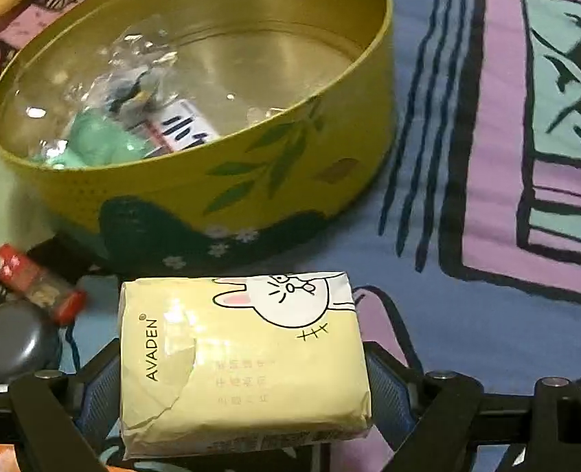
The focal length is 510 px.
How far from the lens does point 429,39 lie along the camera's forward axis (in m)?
0.374

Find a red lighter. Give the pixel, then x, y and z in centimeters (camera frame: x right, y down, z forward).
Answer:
(38,278), at (-15.3, 2.7, 28.6)

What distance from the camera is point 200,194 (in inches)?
9.23

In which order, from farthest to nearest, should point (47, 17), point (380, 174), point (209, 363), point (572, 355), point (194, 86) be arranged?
point (47, 17) > point (194, 86) > point (380, 174) > point (572, 355) > point (209, 363)

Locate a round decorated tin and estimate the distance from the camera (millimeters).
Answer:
(251, 199), 246 millimeters

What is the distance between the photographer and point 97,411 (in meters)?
0.100

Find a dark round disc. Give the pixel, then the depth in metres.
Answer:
[14, 343], 0.242 metres

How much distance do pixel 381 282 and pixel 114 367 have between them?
0.164m

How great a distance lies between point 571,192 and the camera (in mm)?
265

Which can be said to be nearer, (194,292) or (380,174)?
(194,292)

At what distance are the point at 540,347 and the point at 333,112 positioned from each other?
0.483 feet

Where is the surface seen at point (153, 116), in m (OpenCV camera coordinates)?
(-0.086, -0.076, 0.309)

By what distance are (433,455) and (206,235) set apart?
0.655 feet

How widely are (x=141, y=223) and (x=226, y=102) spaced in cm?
16.0

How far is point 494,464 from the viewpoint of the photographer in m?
0.165

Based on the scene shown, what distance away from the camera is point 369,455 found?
0.605ft

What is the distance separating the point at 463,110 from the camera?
12.49 inches

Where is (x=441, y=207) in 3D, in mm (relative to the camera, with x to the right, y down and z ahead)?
(84, -16, 275)

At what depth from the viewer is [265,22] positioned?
0.403 metres

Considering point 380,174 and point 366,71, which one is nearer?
point 366,71
